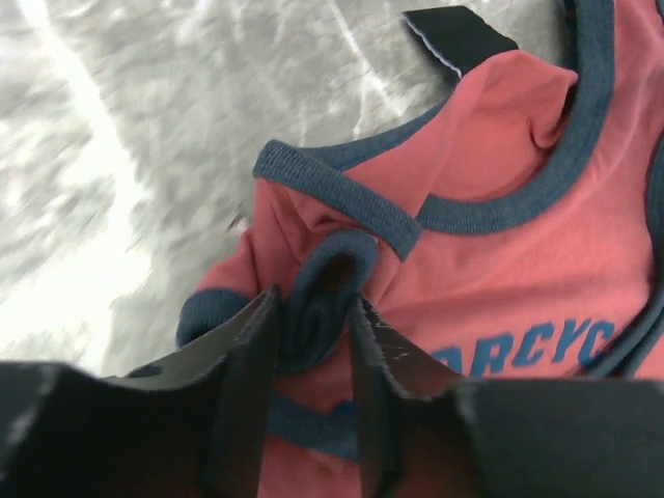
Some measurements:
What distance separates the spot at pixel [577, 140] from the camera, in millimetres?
It's roughly 192 mm from the lens.
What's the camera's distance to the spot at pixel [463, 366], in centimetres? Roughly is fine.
About 18 cm from the camera.
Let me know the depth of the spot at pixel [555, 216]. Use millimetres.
Looks like 192 mm.
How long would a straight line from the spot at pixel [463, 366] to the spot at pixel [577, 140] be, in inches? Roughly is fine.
roughly 5 in
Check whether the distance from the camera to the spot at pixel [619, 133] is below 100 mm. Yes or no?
No
